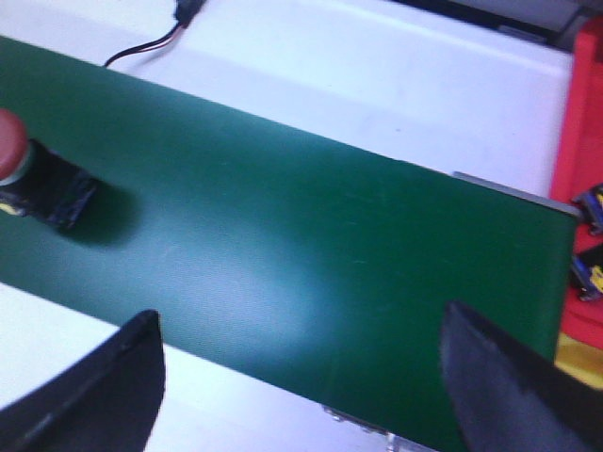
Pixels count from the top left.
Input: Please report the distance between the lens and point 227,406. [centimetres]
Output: approx. 30.9 centimetres
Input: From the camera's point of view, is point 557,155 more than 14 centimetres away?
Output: yes
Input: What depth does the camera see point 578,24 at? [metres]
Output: approx. 0.370 metres
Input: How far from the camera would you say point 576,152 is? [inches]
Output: approx. 12.9 inches
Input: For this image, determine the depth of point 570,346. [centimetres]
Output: approx. 29.5 centimetres
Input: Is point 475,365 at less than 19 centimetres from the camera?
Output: yes
